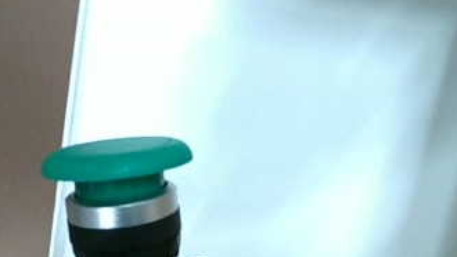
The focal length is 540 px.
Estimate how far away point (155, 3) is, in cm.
27.8
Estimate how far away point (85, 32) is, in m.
0.28
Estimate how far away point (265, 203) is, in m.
0.29
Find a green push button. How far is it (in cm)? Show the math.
Location: (117, 172)
Edge pixels: (54, 180), (188, 161)
Apparent size = √((188 - 54)² + (180 - 161)²) = 135 px
Real size ≈ 3.5 cm
Depth = focal length · real size / apparent size = 540 · 3.5 / 135 = 14.0 cm
